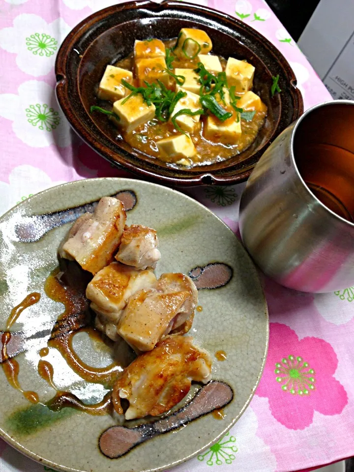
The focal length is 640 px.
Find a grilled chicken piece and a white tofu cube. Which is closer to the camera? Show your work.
Grilled chicken piece: at (161, 377), depth: about 44.6 cm
White tofu cube: at (191, 105), depth: about 60.0 cm
Comparison: 44.6 < 60.0
Answer: grilled chicken piece
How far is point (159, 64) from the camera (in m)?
0.610
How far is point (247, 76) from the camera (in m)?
0.628
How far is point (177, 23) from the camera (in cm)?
64.3
